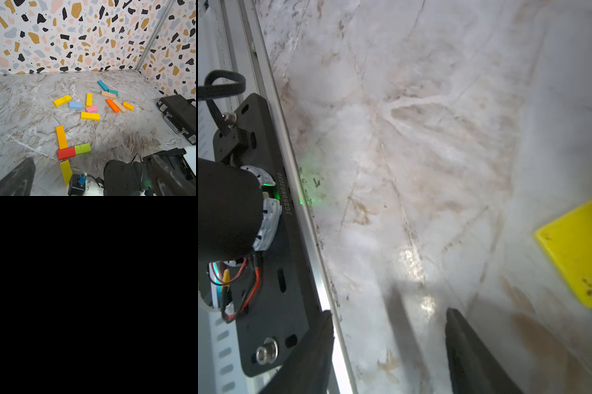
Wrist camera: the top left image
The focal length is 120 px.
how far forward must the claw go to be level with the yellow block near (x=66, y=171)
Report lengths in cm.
17.0 cm
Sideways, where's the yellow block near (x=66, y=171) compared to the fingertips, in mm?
left by 82 mm
